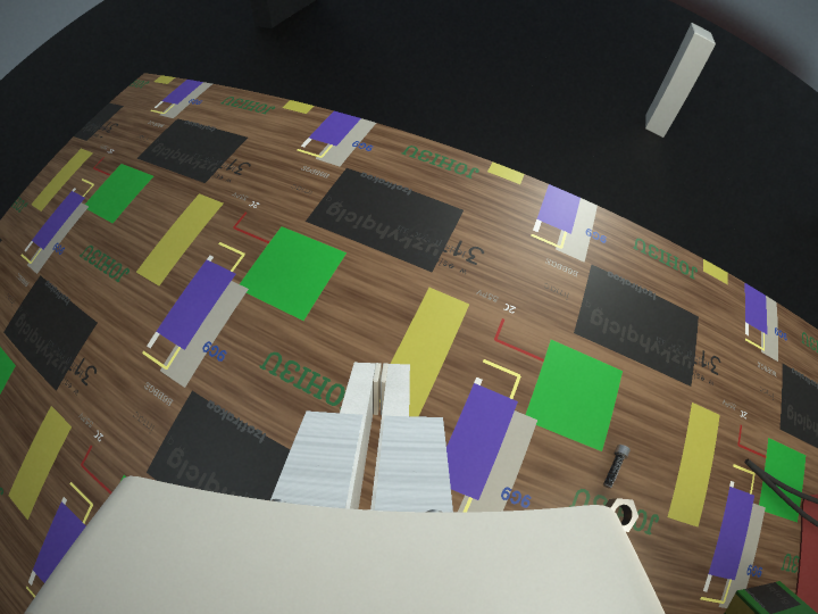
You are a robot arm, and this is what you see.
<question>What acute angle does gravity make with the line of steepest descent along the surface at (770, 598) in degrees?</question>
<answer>29°</answer>
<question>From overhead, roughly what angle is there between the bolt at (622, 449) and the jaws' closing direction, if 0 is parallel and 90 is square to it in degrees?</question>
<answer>59°</answer>
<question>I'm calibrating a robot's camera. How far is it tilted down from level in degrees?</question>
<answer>63°</answer>
